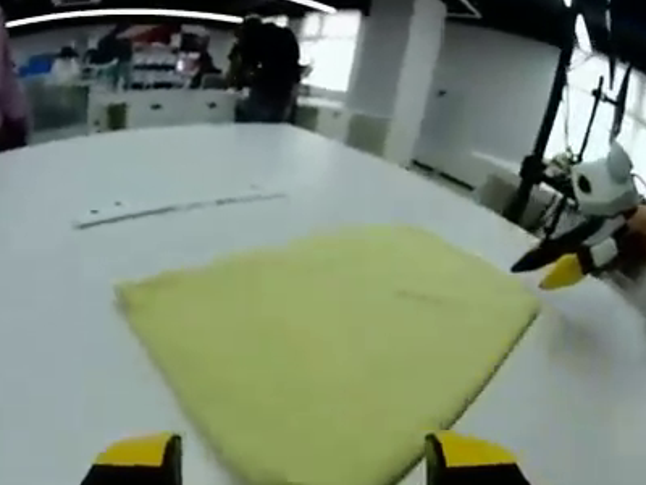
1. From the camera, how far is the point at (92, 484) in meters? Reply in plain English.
Maybe 0.05m.
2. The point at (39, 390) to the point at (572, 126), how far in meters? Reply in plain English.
It comes to 4.78m.
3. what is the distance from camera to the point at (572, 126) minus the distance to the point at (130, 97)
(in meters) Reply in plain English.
It's 1.40m farther away.
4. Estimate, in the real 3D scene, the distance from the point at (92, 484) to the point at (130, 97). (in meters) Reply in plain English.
About 2.37m, straight-line.
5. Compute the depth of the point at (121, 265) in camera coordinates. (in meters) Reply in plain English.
0.26m or so.
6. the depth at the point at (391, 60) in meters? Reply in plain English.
Estimated at 3.81m.
